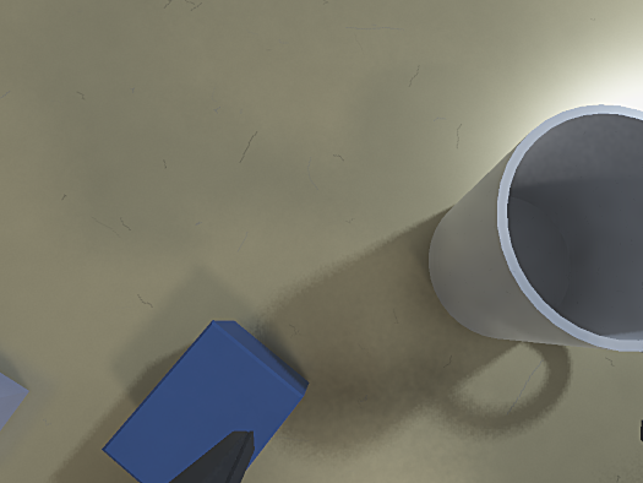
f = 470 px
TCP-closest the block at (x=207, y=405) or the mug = block
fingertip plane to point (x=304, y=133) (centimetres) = 13.5
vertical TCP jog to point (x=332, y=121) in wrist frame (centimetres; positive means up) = 9.0
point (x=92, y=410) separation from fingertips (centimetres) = 17.2
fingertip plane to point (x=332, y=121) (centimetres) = 13.9
